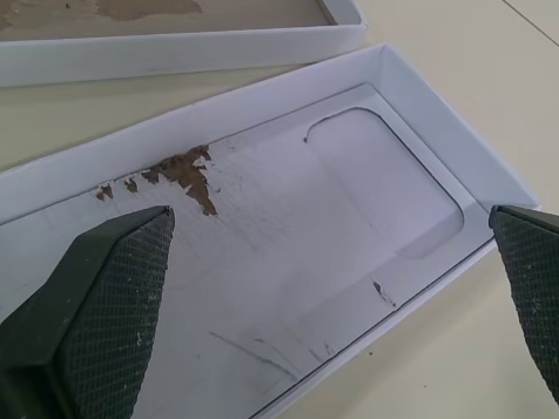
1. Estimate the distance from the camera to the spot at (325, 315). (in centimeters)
15.2
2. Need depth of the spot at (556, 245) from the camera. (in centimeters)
7.7
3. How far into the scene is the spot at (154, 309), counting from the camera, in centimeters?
9.1
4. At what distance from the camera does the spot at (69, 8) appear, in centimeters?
18.8
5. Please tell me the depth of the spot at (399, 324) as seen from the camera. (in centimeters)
15.9
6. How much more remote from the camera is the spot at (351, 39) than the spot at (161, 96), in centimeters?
3.5
